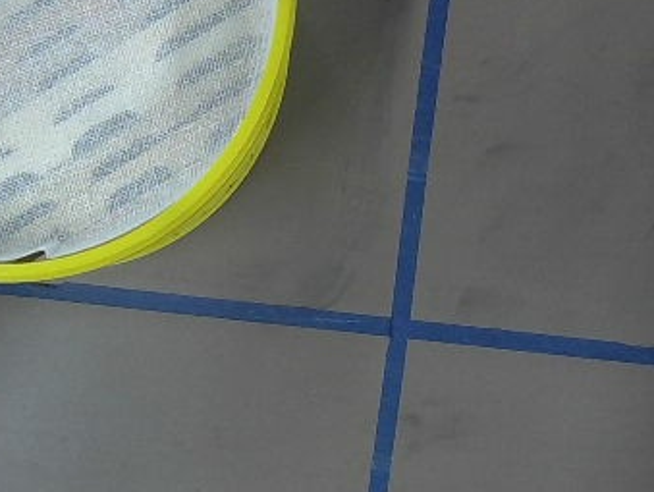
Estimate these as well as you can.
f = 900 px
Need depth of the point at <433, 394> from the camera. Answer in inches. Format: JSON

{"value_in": 18.4}

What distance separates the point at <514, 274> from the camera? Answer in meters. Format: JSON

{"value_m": 0.470}

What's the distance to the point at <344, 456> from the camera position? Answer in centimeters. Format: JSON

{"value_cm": 46.5}

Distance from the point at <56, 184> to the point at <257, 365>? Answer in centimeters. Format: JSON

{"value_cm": 15.0}

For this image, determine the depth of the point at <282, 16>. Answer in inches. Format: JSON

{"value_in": 13.8}

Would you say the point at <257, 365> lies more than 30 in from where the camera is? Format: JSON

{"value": false}

